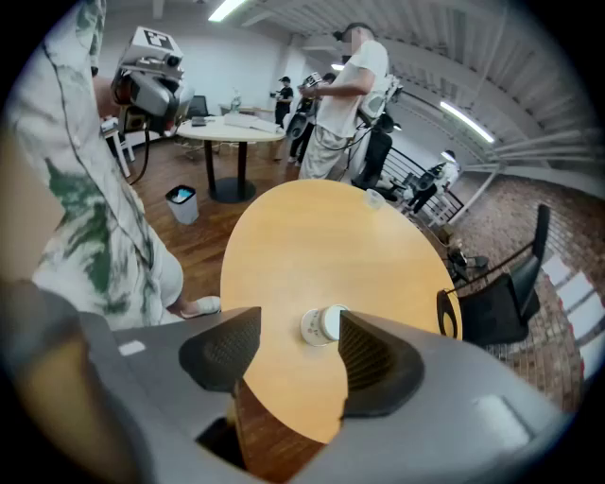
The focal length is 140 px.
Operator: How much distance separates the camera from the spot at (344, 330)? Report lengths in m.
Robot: ~0.088 meters
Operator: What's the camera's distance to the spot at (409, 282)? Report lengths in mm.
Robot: ~416 millimeters
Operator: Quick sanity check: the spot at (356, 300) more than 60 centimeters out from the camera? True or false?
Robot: False
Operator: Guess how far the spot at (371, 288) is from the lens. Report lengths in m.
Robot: ~0.356 meters
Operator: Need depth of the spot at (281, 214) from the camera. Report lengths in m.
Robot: ~0.430 meters
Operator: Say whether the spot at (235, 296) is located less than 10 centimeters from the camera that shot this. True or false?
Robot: False
